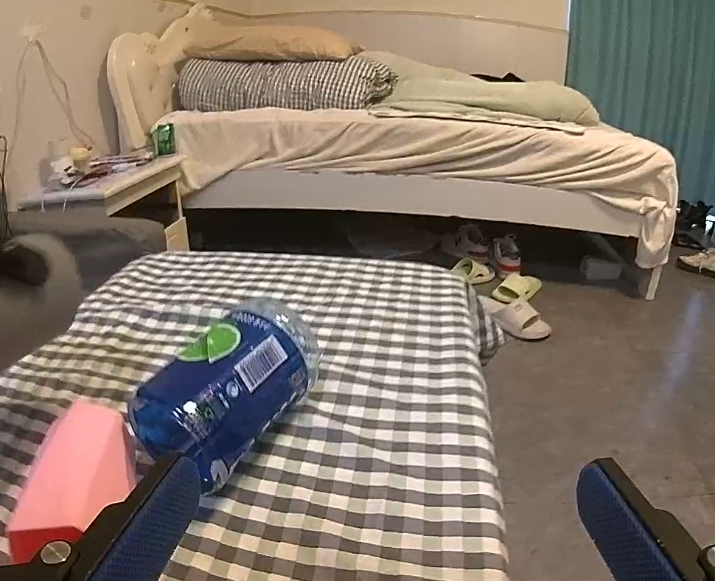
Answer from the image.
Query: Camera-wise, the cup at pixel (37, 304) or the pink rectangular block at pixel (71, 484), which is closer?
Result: The pink rectangular block
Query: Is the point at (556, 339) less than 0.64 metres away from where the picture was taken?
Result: No
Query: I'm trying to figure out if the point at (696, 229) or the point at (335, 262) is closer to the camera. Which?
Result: The point at (335, 262)
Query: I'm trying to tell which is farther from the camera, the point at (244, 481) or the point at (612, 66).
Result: The point at (612, 66)
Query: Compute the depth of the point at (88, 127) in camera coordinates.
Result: 1.39 metres
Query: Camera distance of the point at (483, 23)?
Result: 2.50 metres
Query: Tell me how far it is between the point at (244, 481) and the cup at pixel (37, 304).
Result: 0.15 metres
